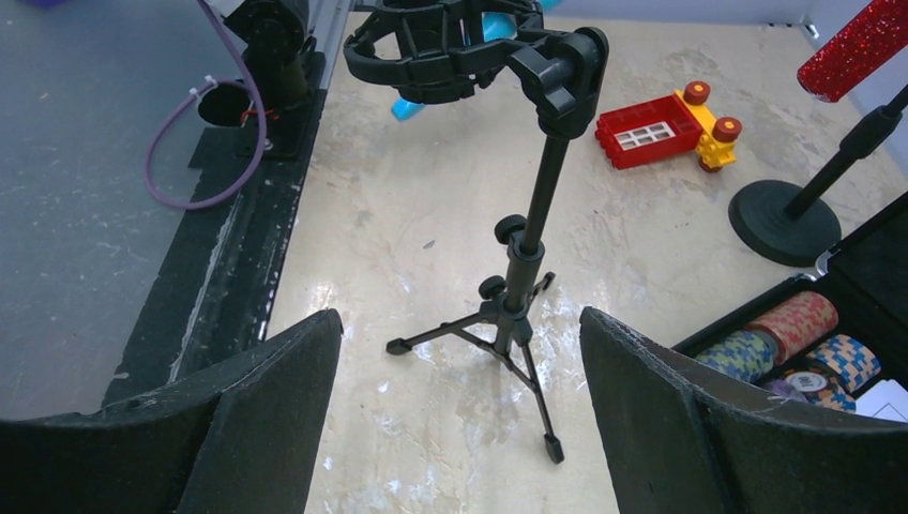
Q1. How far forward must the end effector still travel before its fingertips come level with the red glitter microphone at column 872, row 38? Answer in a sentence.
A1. In the gripper's forward direction, the gap from the tips to the red glitter microphone at column 872, row 38 measures 254 mm.

